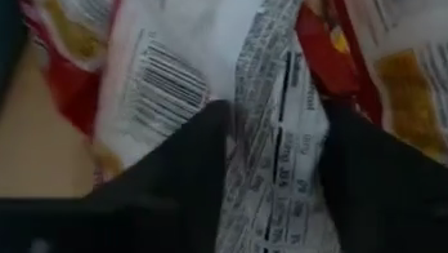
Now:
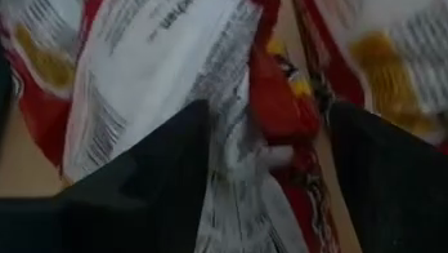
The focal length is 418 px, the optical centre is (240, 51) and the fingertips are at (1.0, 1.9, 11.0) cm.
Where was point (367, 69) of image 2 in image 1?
[389, 86]
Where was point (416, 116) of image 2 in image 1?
[431, 138]
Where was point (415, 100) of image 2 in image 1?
[433, 122]
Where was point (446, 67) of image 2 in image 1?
out of view
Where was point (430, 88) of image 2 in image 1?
out of view
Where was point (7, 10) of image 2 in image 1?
out of view
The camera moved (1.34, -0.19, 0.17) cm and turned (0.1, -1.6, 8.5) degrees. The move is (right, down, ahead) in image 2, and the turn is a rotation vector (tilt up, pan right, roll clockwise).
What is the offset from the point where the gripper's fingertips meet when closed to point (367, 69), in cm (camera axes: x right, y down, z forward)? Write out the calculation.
In image 1: (389, 86)
Lens distortion: small
Without the rotation = (389, 86) rotated by (-0.1, 1.6, -8.5) degrees = (406, 64)
Parallax in x = 406 - 367 = 39 px
Pixels from centre = 406 - 240 = 166 px
Depth = (focal length · move right - pixels from centre · move ahead) / parallax = (418 · 1.34 - 166 · 0.17) / 39 = (560.12 - 28.22) / 39 = 531.9 / 39 = 13.6 cm
Right of the camera = (x - centre x) · depth / focal length = (367 - 240) · 13.6 / 418 = 4.1 cm
Down from the camera = (y - centre y) · depth / focal length = (69 - 51) · 13.6 / 418 = 0.6 cm
From the fingertips = (right, down, depth) - fingertips = (4.1, 0.6, 13.6) - (1.0, 1.9, 11.0) = (3.1, -1.3, 2.6) cm
Between the fingers? no
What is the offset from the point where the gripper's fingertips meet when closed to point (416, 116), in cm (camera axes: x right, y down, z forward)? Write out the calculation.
In image 1: (431, 138)
Lens distortion: small
Without the rotation = (431, 138) rotated by (-0.1, 1.6, -8.5) degrees = (456, 109)
Parallax in x = 456 - 416 = 40 px
Pixels from centre = 456 - 240 = 216 px
Depth = (focal length · move right - pixels from centre · move ahead) / parallax = (418 · 1.34 - 216 · 0.17) / 40 = (560.12 - 36.72) / 40 = 523.4 / 40 = 13.1 cm
Right of the camera = (x - centre x) · depth / focal length = (416 - 240) · 13.1 / 418 = 5.5 cm
Down from the camera = (y - centre y) · depth / focal length = (116 - 51) · 13.1 / 418 = 2.0 cm
From the fingertips = (right, down, depth) - fingertips = (5.5, 2.0, 13.1) - (1.0, 1.9, 11.0) = (4.5, 0.1, 2.1) cm
Between the fingers? no
